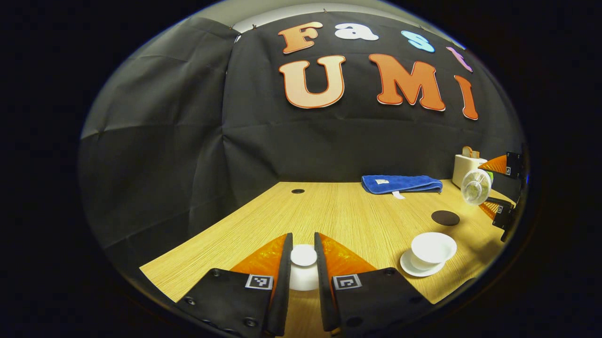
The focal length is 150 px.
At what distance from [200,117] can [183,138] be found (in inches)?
5.36

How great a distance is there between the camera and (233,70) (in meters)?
0.56

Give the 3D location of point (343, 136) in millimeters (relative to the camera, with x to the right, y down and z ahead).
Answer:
(183, -179, 634)

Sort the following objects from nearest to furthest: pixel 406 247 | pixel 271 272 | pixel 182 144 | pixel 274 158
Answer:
1. pixel 271 272
2. pixel 406 247
3. pixel 182 144
4. pixel 274 158

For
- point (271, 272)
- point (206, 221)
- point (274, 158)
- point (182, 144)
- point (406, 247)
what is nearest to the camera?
point (271, 272)

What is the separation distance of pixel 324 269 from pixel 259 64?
877mm

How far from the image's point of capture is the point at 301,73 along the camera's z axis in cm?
55.8

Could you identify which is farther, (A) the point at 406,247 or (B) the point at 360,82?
(B) the point at 360,82

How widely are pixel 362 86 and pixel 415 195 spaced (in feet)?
1.86

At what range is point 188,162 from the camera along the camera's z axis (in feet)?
1.56

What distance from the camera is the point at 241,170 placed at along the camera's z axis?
739 mm

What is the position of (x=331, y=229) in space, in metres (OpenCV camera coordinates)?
(0.075, 0.163, 0.345)

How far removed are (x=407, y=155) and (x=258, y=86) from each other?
31.30 inches

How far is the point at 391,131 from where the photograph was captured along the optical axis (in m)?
0.56

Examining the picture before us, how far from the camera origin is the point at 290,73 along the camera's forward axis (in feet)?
1.86

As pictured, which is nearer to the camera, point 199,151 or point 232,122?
point 199,151

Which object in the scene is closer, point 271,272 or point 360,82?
point 271,272

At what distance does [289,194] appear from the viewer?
616 mm

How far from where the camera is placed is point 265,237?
311mm

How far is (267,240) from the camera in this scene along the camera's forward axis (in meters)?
0.30

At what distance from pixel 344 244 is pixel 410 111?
652 mm

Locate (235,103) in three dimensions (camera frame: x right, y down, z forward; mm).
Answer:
(-332, -385, 629)

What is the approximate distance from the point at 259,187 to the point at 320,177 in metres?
0.33
